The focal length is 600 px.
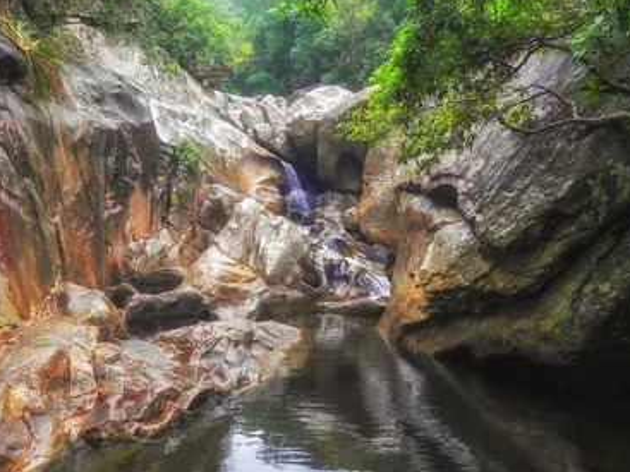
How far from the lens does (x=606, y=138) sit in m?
7.55

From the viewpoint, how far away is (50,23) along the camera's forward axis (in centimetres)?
1114

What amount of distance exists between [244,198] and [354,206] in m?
4.94

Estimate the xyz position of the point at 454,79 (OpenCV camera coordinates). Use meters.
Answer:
(1.63, -1.84, 7.21)

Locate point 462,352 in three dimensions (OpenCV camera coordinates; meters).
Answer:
(2.31, 1.84, 9.53)

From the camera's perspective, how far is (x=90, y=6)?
13.0 m

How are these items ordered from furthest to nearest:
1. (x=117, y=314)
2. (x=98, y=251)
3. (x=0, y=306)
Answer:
(x=98, y=251) → (x=117, y=314) → (x=0, y=306)

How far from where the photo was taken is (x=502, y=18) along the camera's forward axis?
6646 mm

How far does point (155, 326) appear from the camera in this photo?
424 inches

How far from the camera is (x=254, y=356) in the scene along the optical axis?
937 centimetres

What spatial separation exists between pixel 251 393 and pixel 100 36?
32.9ft

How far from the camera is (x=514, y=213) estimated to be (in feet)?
27.5

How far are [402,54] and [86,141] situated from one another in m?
5.95

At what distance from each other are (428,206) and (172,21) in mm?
7815

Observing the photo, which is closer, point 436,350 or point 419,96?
point 419,96

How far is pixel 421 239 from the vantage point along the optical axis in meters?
11.1

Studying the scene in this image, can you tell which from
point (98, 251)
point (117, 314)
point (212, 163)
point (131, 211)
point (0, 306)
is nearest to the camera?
point (0, 306)

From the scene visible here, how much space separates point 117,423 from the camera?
6088 millimetres

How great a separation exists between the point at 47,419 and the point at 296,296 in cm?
834

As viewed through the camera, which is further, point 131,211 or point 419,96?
point 131,211

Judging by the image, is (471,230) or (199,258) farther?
(199,258)

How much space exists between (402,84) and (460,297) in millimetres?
3608

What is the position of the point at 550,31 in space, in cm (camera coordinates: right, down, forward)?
(262, -228, 690)
